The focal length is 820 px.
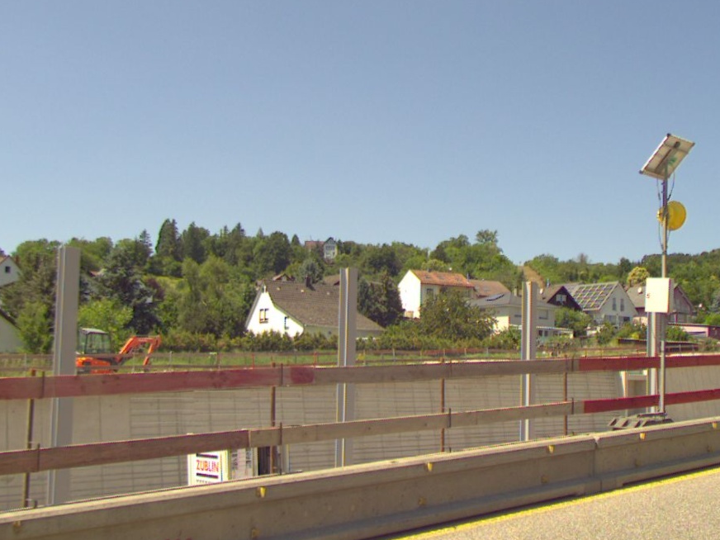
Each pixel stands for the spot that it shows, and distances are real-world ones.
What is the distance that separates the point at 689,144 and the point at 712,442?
3448 mm

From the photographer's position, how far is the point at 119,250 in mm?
78007

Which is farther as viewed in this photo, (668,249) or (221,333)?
(221,333)

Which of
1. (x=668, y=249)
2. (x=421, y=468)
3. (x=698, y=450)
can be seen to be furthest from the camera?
(x=421, y=468)

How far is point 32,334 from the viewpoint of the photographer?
58.1 meters

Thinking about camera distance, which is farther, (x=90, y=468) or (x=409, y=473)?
(x=409, y=473)

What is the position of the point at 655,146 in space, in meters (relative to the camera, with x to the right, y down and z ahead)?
(3.50, -1.40, 9.86)

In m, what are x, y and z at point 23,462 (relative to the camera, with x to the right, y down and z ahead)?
(-12.77, 7.04, 30.64)

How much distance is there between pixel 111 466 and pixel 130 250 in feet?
159

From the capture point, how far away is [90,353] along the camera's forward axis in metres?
32.7

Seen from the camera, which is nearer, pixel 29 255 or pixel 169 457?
pixel 169 457

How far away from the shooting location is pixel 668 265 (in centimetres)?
994

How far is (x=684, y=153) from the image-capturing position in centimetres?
1012

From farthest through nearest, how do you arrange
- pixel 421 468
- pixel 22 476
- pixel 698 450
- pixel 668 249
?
pixel 421 468, pixel 22 476, pixel 668 249, pixel 698 450

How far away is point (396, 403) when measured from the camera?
142 ft

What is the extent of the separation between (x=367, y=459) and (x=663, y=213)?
32611 millimetres

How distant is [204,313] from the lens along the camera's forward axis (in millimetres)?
76240

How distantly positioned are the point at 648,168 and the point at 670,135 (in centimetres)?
44

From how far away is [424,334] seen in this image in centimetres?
7800

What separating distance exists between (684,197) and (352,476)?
32.0 metres

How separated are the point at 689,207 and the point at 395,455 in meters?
33.9

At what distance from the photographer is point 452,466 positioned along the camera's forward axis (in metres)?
37.8

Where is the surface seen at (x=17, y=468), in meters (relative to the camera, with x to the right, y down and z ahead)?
(-12.87, 7.18, 30.33)
